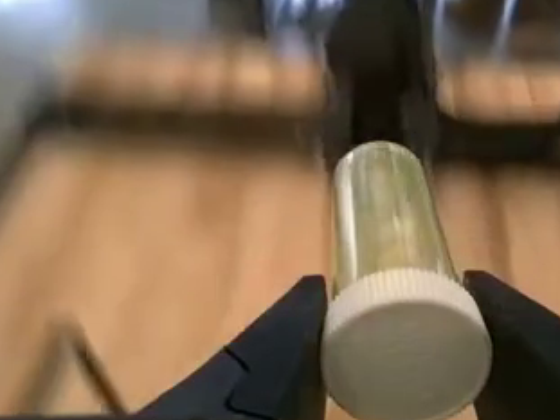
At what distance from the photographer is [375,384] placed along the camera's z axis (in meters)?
0.086

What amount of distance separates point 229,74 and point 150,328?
343 millimetres

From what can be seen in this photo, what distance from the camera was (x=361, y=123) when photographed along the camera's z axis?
0.567 metres

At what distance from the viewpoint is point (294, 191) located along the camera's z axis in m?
0.577

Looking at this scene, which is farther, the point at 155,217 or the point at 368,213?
the point at 155,217

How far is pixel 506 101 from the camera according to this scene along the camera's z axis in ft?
2.137

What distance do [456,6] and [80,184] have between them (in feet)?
6.816

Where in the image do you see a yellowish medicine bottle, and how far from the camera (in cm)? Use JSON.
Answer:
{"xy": [389, 222], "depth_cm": 10.2}

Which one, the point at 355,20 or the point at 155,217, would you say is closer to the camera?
the point at 355,20

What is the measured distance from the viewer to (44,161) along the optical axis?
2.061 ft

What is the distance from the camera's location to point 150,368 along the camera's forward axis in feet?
1.504

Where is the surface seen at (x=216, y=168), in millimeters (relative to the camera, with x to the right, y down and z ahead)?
(-63, -43, 607)

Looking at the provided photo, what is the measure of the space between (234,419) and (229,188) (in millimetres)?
533

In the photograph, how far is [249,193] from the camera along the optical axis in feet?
1.901

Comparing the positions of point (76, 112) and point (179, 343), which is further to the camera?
point (76, 112)

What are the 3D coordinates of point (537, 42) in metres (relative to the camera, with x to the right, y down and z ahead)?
(0.958, -0.623, 2.072)

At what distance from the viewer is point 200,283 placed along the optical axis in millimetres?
510

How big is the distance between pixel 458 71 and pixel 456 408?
0.670 m
